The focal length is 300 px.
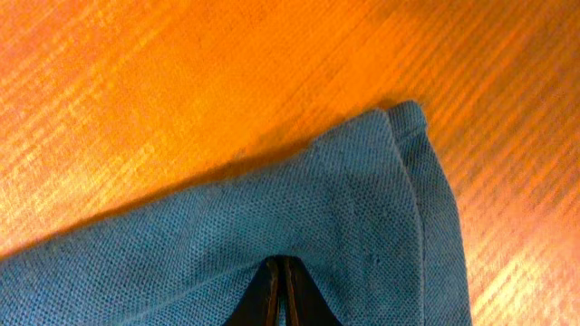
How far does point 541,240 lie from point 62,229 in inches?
6.59

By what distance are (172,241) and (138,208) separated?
0.02 m

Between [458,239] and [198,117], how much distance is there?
100mm

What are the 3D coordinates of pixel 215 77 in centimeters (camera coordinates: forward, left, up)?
(10.4, 2.5, 3.0)

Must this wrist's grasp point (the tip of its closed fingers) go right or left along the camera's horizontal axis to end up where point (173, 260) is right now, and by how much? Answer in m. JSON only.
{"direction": "left", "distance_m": 0.037}

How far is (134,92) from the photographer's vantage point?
0.335ft

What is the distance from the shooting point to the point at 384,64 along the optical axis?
0.11 m

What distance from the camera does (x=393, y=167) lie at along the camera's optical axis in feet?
0.33

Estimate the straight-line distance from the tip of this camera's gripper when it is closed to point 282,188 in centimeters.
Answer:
2.6

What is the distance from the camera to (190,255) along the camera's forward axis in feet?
0.31

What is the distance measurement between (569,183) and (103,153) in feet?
0.55

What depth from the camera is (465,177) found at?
0.346 ft

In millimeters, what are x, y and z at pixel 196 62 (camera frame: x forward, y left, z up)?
(104, 32, 35)

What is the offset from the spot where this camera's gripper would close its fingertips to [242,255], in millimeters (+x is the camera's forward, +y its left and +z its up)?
(3, 15, 4)

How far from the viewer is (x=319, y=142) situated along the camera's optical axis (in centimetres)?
10.1

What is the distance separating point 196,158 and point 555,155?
131 mm

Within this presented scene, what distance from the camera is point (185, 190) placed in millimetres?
99

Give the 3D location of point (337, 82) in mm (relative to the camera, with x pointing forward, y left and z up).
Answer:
(106, -18, 29)

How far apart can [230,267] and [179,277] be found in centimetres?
1.6

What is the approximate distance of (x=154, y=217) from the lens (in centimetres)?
9.6

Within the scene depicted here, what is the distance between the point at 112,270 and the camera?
0.304 ft
